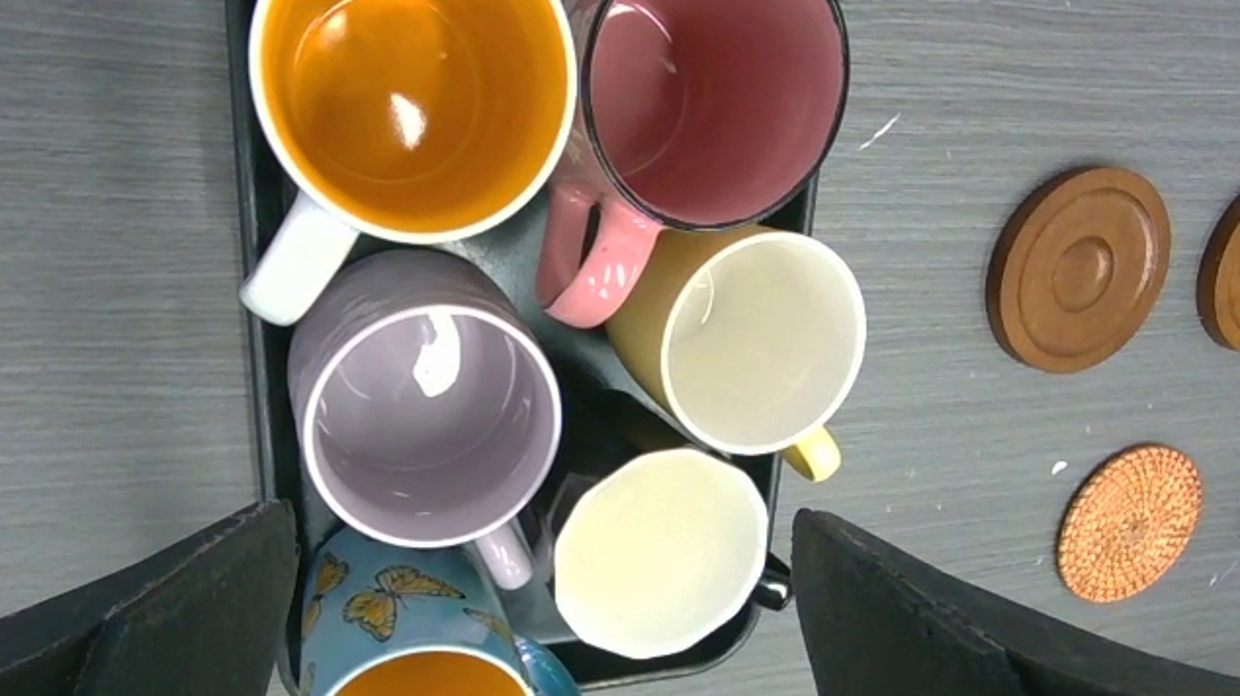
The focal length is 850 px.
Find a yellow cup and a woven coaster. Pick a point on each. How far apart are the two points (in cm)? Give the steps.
Yellow cup: at (736, 331), depth ≈ 33.6 cm
Woven coaster: at (1133, 509), depth ≈ 52.0 cm
Gap in the image plane ≈ 30.1 cm
Depth gap = 52.0 - 33.6 = 18.4 cm
Total distance = √(gap in the image plane² + depth gap²) = √(30.1² + 18.4²) = 35.3 cm
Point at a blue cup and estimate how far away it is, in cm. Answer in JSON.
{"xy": [425, 683], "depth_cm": 35.2}
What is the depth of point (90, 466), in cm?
35.2
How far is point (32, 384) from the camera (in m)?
0.335
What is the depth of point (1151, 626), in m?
0.570
